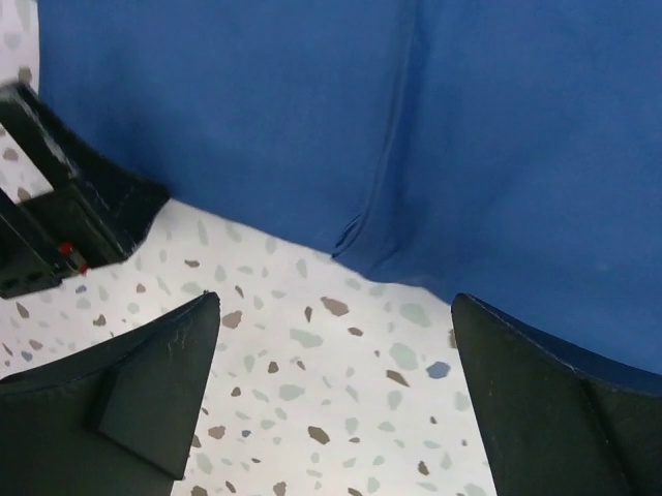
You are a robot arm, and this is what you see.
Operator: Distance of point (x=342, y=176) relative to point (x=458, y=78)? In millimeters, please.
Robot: My estimate is 85 millimeters.
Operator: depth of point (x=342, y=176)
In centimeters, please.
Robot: Approximately 25 centimeters.
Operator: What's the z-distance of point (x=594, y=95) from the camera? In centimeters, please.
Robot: Depth: 18 centimeters.
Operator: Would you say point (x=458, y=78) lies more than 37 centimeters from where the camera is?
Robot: No
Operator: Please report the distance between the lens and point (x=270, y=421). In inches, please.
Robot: Close to 13 inches.
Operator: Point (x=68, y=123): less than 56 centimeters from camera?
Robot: Yes
